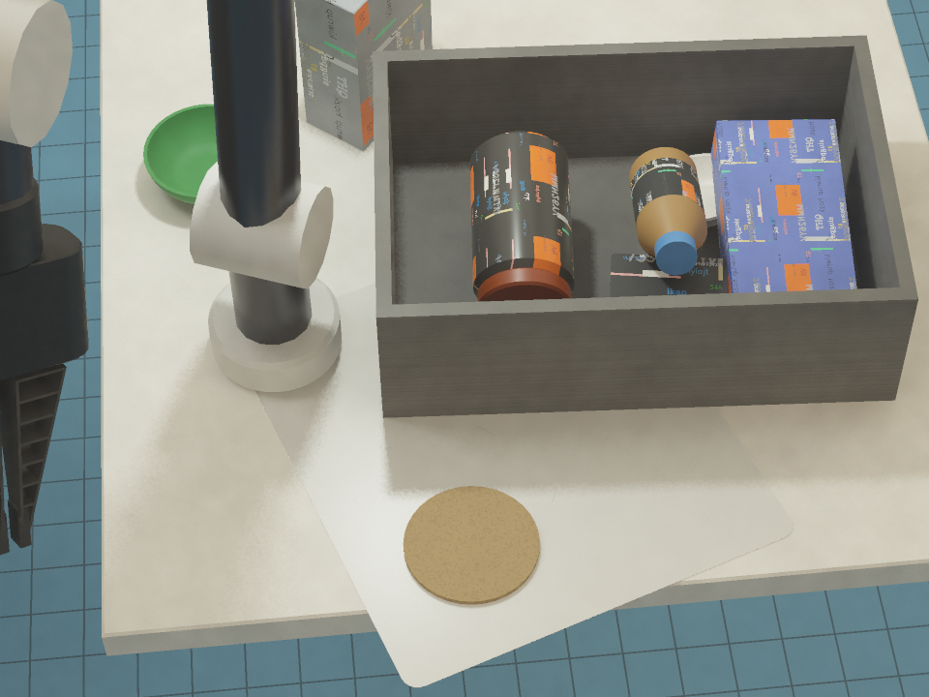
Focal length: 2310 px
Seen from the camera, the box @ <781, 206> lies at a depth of 172 cm.
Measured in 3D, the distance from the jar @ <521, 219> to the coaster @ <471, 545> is 24 cm.
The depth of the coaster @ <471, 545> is 164 cm.
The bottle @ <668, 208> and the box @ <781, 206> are 10 cm apart.
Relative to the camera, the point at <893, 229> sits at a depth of 166 cm.
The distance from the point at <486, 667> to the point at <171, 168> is 71 cm.
